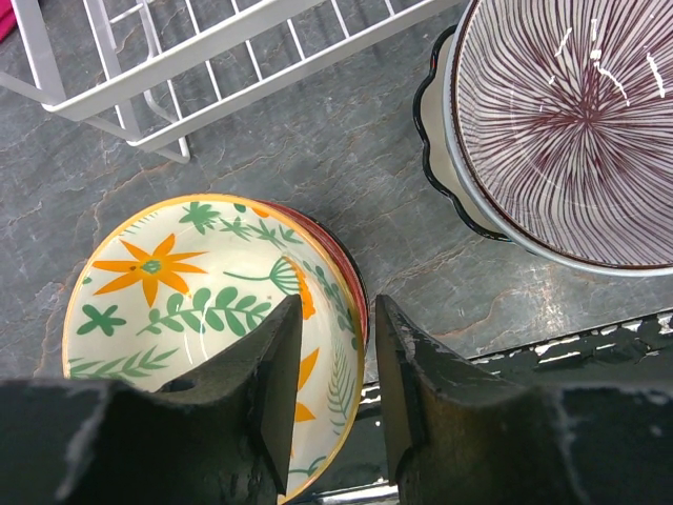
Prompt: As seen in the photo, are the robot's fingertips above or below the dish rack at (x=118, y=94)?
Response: below

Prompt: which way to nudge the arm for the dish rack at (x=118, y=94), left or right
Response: left

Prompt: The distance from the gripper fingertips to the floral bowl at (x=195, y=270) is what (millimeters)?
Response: about 73 millimeters

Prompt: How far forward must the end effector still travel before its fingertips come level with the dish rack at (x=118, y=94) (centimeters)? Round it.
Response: about 9 centimeters

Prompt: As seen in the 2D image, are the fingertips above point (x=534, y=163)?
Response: no

